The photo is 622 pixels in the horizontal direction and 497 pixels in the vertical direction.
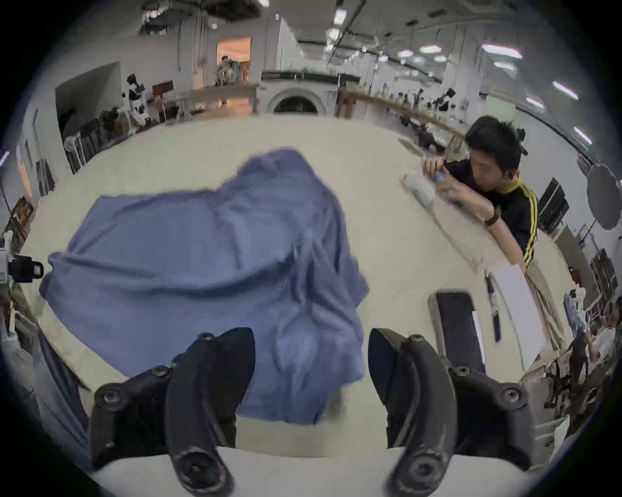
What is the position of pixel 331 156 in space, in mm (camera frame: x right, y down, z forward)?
(56, -251, 459)

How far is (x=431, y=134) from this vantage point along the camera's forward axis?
2.830m

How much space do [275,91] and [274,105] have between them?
124mm

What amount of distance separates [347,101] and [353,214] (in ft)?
4.629

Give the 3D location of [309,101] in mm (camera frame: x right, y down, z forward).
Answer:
(-13, -1130, 1120)

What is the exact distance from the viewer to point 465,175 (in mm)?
556

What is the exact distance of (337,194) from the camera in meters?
0.338

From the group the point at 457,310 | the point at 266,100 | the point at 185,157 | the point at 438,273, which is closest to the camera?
the point at 457,310

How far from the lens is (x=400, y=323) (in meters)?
0.189

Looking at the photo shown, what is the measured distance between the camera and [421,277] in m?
0.232

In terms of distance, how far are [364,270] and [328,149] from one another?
1.367 feet

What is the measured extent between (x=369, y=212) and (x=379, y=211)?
2.5 centimetres

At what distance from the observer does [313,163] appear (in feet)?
1.363

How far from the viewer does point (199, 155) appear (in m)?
0.422

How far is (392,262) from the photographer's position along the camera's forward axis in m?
0.246

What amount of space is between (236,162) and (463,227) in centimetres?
56.3

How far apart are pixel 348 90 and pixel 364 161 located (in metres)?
1.128

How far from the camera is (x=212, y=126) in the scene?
25.58 inches

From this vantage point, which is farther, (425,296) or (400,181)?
(400,181)

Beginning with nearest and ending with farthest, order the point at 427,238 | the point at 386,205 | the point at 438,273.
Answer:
1. the point at 438,273
2. the point at 427,238
3. the point at 386,205

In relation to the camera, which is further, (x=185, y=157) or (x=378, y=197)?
(x=185, y=157)

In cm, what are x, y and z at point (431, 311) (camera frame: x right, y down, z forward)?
(15.7, 8.2, 19.9)

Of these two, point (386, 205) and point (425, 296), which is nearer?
point (425, 296)
